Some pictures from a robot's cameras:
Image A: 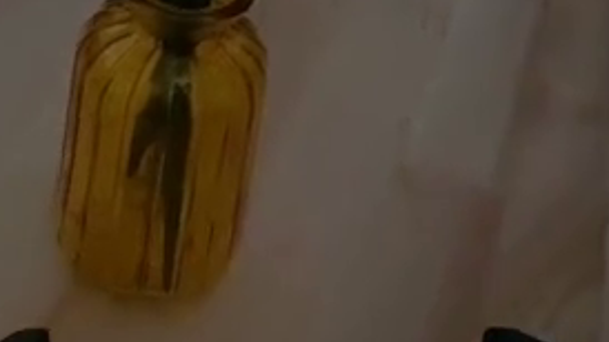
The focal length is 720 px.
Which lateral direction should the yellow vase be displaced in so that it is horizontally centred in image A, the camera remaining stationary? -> right
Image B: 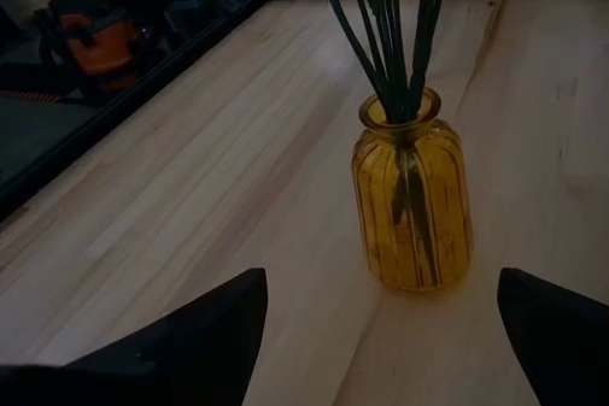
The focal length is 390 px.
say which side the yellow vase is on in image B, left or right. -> right
